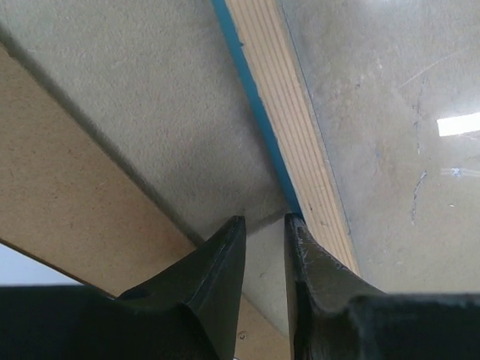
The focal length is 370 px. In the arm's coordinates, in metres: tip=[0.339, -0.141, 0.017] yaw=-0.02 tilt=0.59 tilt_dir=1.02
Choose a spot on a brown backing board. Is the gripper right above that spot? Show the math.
Brown backing board: at (19, 174)
Going straight down, the gripper lands at: (262, 216)
Offset right in the image ≈ -0.081 m
Offset up in the image ≈ 0.031 m
Image right, in the arm's axes = (cos(yaw), sin(yaw)) = (cos(-0.02), sin(-0.02)) = (1.000, -0.020)
Image up, in the arm's axes = (-sin(yaw), cos(yaw)) = (0.020, 1.000)
Move = offset right × image right + offset up × image up = -0.081 × (1.000, -0.020) + 0.031 × (0.020, 1.000) = (-0.080, 0.033) m
New position = tip + move = (0.339, -0.141) + (-0.080, 0.033) = (0.259, -0.108) m
Distance to move = √((-0.080)² + 0.033²) = 0.087 m
Lined up (within 0.02 m)? 0.087 ≥ 0.02, so no
